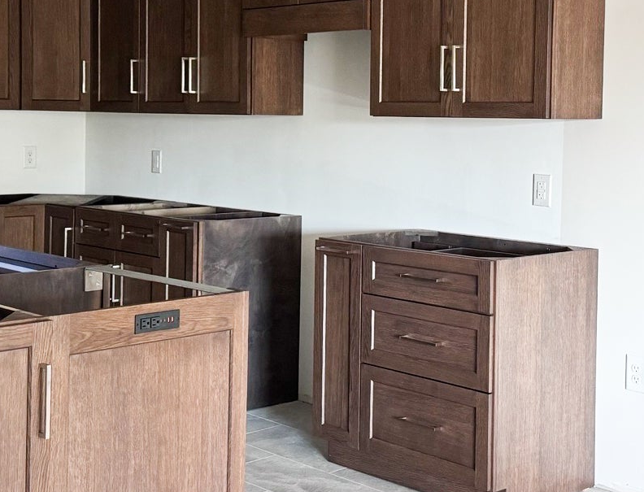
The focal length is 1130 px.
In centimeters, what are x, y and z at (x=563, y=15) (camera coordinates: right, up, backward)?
(81, 78, -389)

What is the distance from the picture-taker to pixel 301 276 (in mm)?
5211

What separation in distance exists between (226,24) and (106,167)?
1495 millimetres

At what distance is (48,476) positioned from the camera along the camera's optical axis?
8.20 feet

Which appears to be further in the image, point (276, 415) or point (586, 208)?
point (276, 415)

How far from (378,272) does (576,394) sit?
2.68 ft

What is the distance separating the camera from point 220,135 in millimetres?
5589

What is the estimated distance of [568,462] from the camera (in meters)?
4.07

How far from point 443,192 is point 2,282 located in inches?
85.3

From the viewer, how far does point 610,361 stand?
4.13m

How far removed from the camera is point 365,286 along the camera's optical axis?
4170mm

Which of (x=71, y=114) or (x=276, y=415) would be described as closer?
(x=276, y=415)

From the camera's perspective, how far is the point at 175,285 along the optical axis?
2921 millimetres

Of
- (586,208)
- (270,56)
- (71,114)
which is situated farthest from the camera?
(71,114)

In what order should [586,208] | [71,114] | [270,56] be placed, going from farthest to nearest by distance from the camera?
1. [71,114]
2. [270,56]
3. [586,208]

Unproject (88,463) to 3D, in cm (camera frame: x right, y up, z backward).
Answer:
(-55, -51, -260)

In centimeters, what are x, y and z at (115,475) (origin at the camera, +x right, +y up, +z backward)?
(-49, -55, -266)

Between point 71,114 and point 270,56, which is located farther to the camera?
point 71,114

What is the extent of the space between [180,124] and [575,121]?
7.53ft

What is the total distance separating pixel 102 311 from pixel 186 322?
25 cm

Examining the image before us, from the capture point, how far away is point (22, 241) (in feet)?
18.2

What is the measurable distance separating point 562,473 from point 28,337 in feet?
7.44

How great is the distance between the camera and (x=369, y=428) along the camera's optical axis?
4193 millimetres
